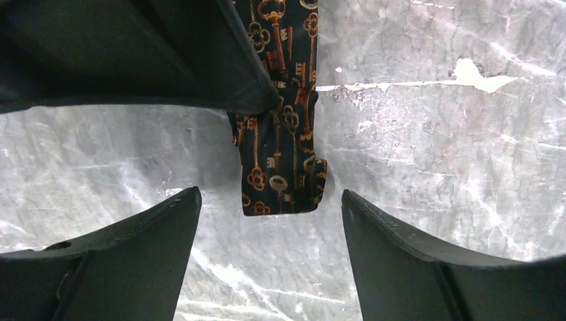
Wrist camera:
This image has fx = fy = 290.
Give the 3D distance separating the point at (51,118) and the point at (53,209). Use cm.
about 5.4 cm
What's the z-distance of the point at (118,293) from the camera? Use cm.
about 7.6 cm
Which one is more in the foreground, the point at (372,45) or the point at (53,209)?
the point at (372,45)
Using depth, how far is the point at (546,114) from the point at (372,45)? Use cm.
about 10.6 cm
